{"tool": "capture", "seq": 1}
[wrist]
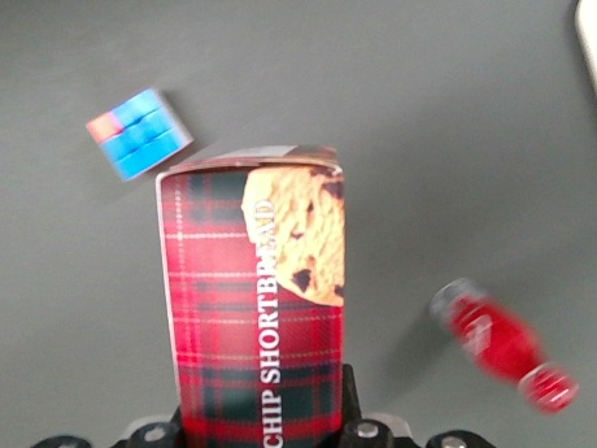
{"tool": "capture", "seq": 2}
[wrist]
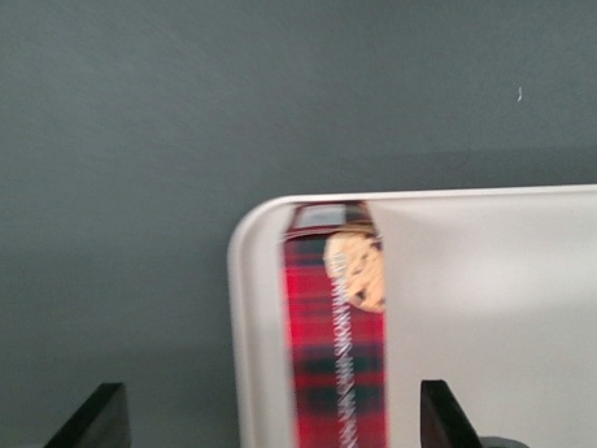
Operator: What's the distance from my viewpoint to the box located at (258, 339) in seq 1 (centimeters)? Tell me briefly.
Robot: Around 11.5 centimetres.
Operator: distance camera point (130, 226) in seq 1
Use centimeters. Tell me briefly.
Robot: Somewhere near 49.0 centimetres.
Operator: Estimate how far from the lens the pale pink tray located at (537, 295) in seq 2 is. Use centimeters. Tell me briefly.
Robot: About 26.2 centimetres from the camera.
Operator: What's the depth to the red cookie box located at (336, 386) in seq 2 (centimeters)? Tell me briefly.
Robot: The red cookie box located at (336, 386) in seq 2 sits about 19.5 centimetres away.
